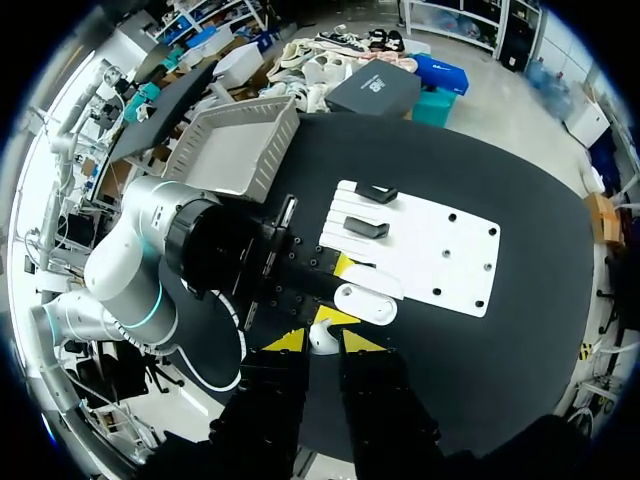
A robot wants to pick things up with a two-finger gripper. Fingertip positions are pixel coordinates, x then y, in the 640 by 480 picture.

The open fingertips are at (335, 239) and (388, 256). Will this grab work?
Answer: No

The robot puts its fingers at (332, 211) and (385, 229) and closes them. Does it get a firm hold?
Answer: No

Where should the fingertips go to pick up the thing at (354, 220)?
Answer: [[363, 244], [369, 218]]

